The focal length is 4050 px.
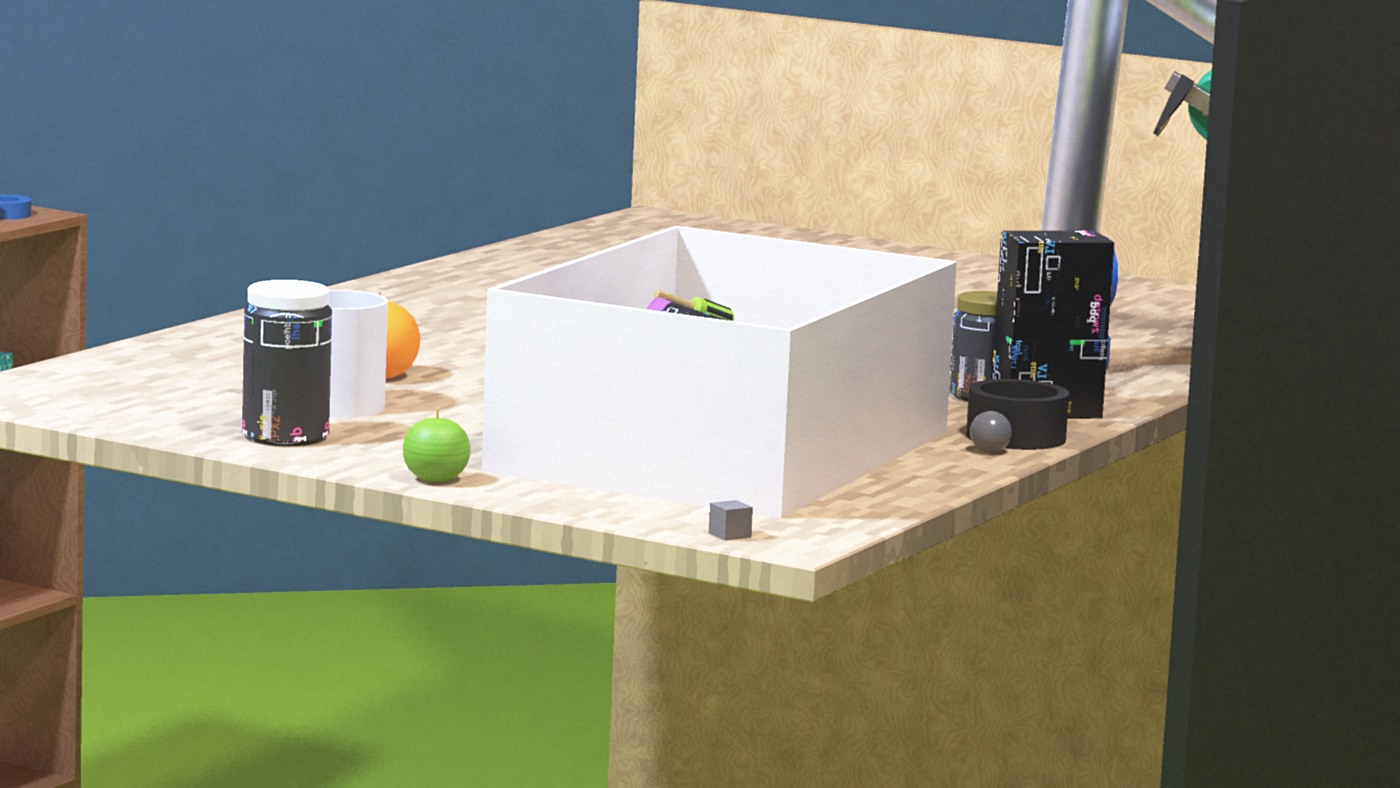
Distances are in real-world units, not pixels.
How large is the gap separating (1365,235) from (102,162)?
3267 millimetres

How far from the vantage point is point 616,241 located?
15.970ft

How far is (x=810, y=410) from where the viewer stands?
362.3 cm

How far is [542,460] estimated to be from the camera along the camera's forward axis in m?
3.69

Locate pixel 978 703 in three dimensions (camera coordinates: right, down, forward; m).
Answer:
(0.344, 0.382, 5.003)

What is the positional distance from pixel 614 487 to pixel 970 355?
0.56 metres

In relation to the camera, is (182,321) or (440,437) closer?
(440,437)

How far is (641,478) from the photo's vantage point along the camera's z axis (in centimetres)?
364.5

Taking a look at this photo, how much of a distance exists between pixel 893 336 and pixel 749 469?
261 mm

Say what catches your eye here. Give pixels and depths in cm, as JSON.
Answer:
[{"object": "jar", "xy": [287, 363], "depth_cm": 375.3}]

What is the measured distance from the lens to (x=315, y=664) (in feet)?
20.36

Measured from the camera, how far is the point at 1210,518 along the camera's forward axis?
3.25 m

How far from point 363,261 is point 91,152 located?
1.546 ft

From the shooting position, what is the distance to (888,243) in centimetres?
493.3

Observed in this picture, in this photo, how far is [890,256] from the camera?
3.94 meters

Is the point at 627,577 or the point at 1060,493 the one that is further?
the point at 627,577

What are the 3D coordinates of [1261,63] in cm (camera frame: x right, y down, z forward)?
(44.4, -26.1, 320.3)

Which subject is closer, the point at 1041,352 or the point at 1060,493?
the point at 1041,352
